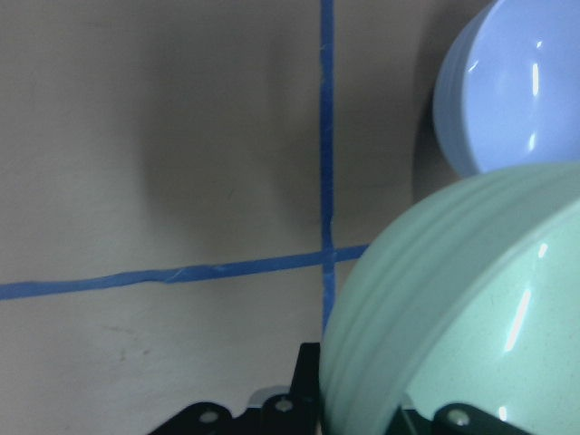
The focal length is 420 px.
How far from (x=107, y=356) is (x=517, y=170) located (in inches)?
10.45

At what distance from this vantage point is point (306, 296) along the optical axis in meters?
0.312

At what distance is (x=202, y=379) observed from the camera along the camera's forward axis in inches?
11.78

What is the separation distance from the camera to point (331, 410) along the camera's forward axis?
11.0 cm

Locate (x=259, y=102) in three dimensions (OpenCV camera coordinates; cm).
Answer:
(-2.2, -7.7, 27.7)

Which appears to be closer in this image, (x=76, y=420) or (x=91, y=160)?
(x=91, y=160)

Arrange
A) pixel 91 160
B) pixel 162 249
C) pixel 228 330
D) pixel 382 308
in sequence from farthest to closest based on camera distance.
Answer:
pixel 228 330, pixel 162 249, pixel 91 160, pixel 382 308

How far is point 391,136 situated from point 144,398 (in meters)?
0.254

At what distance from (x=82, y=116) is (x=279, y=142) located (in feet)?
0.398

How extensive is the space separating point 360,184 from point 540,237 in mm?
221

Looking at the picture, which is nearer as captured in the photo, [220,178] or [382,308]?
[382,308]

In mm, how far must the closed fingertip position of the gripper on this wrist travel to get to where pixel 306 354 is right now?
17

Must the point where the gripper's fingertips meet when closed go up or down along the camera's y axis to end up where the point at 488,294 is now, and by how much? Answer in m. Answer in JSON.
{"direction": "up", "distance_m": 0.029}

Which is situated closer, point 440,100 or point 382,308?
point 382,308

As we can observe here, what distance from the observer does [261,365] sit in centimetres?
31.1

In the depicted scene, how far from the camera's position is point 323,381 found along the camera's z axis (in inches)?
4.63

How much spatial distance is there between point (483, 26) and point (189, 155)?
19.0 cm

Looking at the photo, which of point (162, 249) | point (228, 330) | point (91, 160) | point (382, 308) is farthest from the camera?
point (228, 330)

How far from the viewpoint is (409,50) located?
0.300 m

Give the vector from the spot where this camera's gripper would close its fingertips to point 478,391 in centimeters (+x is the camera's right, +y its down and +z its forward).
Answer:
(6.1, 1.0, 0.5)

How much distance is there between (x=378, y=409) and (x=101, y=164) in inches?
8.84

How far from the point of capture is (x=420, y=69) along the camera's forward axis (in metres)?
0.305

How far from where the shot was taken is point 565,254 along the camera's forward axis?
15.3 cm

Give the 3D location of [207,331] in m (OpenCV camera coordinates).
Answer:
(-0.059, 0.078, 0.294)

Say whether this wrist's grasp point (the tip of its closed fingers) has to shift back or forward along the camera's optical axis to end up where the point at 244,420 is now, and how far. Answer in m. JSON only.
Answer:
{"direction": "back", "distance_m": 0.050}

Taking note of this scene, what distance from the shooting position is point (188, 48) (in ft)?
0.851

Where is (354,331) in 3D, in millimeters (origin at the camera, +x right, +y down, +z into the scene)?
(16, 29, 110)
